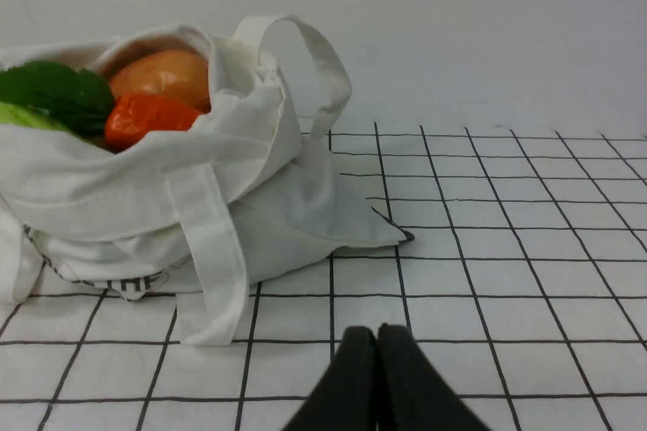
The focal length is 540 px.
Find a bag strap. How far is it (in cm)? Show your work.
Pixel: (210, 316)
Opposite edges: (202, 164), (216, 344)
Apparent size = √((216 - 202)² + (344 - 164)²) = 181 px
True size ≈ 10.6 cm
Distance = focal length × true size / apparent size = 540 × 10.6 / 181 = 31.6 cm
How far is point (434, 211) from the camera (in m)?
0.465
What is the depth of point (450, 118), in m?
0.596
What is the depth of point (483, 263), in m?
0.414
